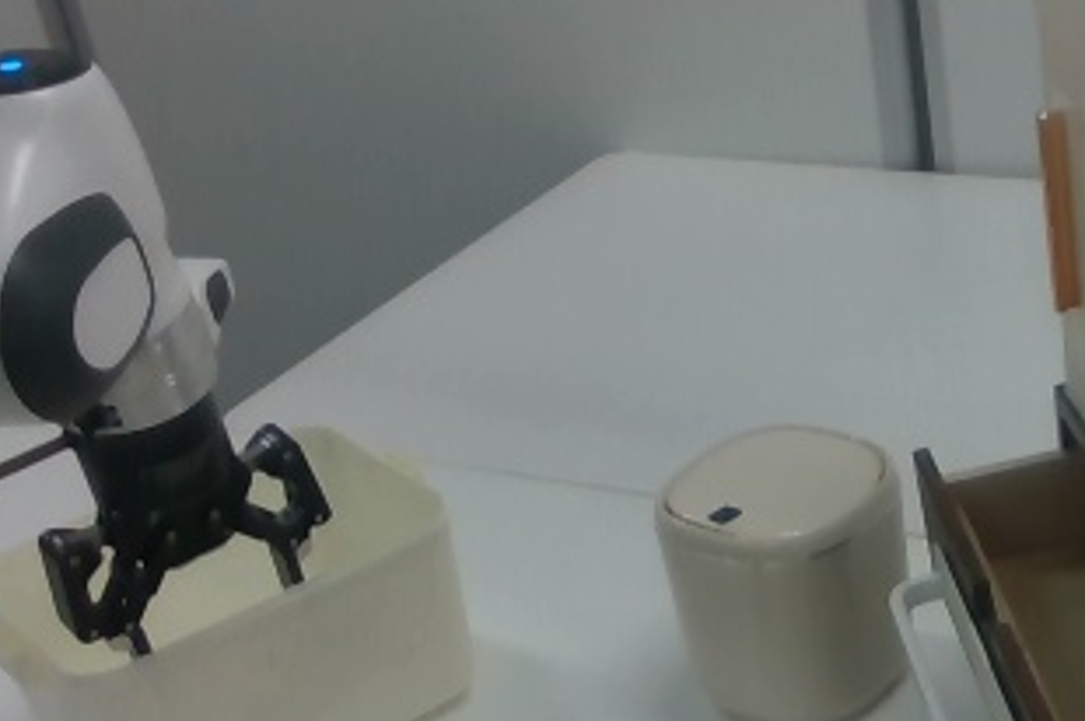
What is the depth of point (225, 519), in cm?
114.2
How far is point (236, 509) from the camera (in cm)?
114.8
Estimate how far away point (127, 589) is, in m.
1.136
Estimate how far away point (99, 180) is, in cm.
97.3
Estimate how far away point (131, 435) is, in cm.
107.3
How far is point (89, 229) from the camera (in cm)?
94.8
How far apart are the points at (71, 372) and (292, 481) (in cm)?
23.7
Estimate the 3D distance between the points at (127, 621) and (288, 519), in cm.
10.5
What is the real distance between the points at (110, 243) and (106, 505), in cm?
19.2
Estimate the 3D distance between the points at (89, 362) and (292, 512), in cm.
25.4
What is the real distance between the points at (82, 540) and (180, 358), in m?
0.124
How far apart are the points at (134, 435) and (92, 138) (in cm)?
16.4
